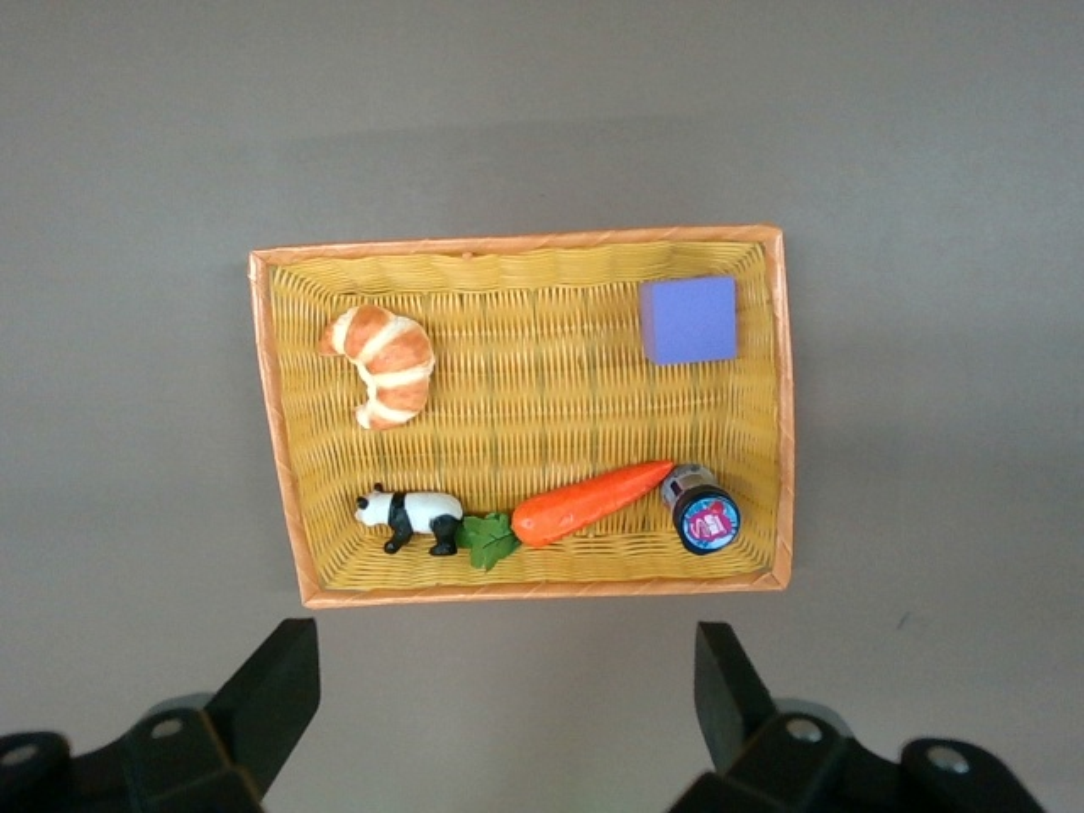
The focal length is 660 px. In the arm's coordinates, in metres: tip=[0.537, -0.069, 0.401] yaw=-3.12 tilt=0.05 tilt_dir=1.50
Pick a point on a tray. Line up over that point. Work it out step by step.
Tray: pixel (280, 441)
Going straight down, the gripper lands at: (538, 420)
Gap right in the picture ≈ -0.197 m
Gap up in the picture ≈ -0.002 m
Picture right, in the arm's axes = (cos(yaw), sin(yaw)) = (cos(-3.12), sin(-3.12)) = (-1.000, -0.022)
Picture up, in the arm's axes = (-sin(yaw), cos(yaw)) = (0.022, -1.000)
Move = gap right × picture right + gap up × picture up = -0.197 × (-1.000, -0.022) + (-0.002) × (0.022, -1.000) = (0.197, 0.006) m
New position = tip + move = (0.537, -0.069) + (0.197, 0.006) = (0.734, -0.063) m
Distance to move = √(0.197² + 0.006²) = 0.197 m
Lined up to begin with (within 0.02 m)? 0.197 ≥ 0.02, so no
